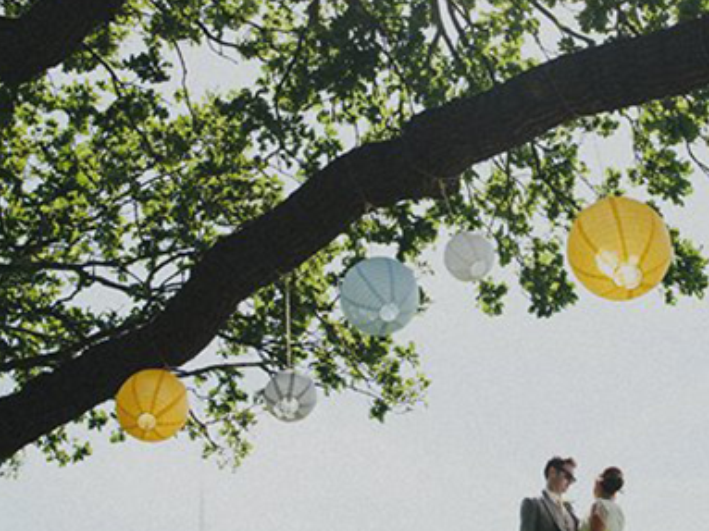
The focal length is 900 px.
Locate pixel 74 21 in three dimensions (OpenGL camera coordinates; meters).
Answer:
(-1.47, 1.34, -5.37)

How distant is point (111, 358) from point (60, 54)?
1.78 meters

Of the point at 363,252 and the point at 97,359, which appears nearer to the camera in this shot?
the point at 97,359

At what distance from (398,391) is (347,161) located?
9377 millimetres

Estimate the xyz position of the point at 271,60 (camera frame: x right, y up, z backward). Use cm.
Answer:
(-83, 223, -1013)

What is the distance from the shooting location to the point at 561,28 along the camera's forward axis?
27.1 ft

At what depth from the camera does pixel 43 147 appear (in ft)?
45.4

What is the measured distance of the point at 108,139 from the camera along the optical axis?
13297mm

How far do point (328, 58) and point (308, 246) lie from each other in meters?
4.10

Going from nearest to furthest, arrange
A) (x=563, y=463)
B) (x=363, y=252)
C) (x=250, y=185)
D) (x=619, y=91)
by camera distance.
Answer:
(x=619, y=91)
(x=563, y=463)
(x=363, y=252)
(x=250, y=185)

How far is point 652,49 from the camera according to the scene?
4092 mm

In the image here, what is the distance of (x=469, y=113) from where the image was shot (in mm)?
4356

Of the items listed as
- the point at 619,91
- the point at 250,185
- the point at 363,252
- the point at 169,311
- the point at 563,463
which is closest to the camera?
the point at 619,91

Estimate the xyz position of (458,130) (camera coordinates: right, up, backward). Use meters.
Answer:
(0.51, 0.66, -4.35)

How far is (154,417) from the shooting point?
536 cm

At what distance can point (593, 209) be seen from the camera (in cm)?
420

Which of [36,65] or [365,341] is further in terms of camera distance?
[365,341]

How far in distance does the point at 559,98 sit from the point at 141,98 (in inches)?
285

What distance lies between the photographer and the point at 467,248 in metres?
6.17

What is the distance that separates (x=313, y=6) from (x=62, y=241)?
246 inches

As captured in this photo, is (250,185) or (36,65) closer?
(36,65)

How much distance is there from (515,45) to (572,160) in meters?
1.38

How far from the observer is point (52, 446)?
15543 millimetres
